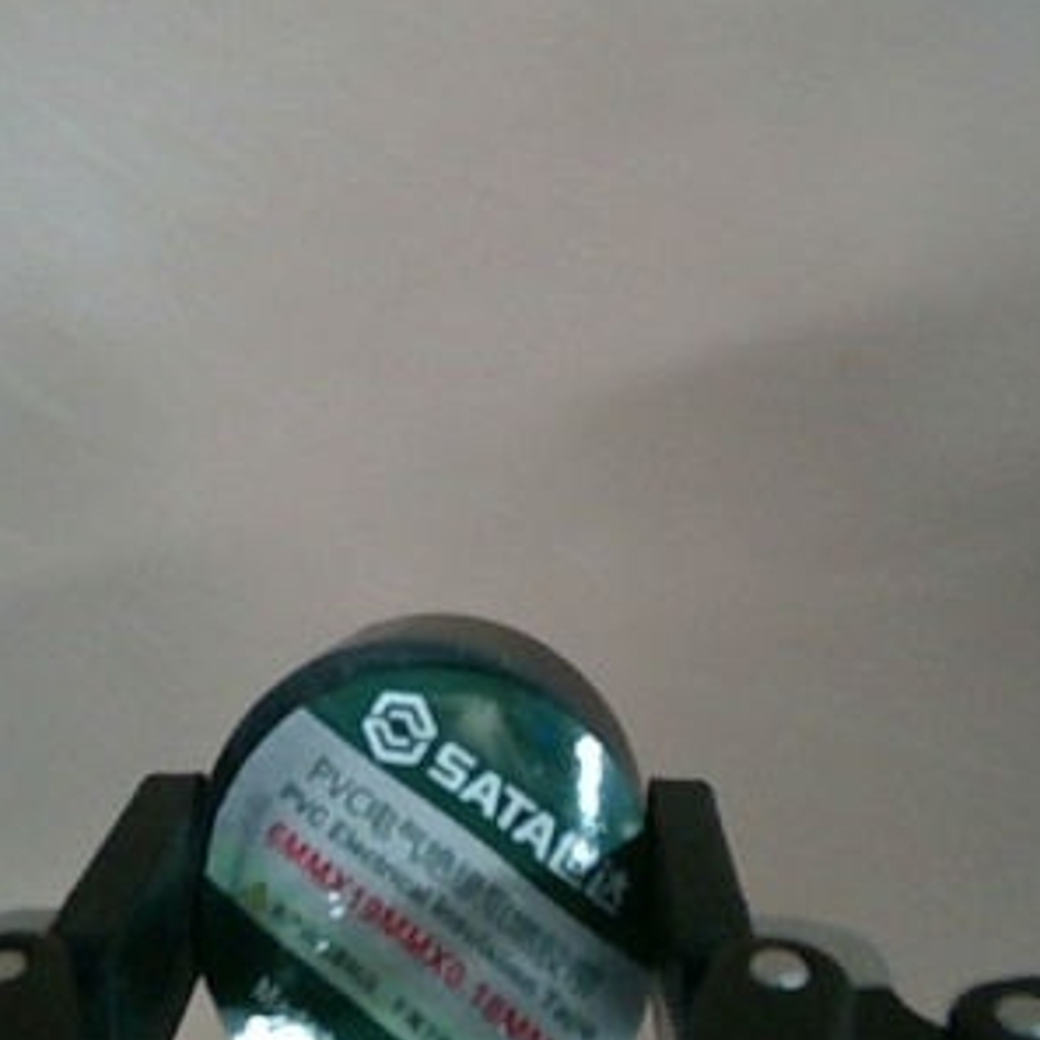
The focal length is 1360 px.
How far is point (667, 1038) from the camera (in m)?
0.130
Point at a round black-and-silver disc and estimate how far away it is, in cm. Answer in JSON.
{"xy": [428, 887], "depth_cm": 13.8}
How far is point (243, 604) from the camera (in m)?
0.299
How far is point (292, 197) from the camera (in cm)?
28.1
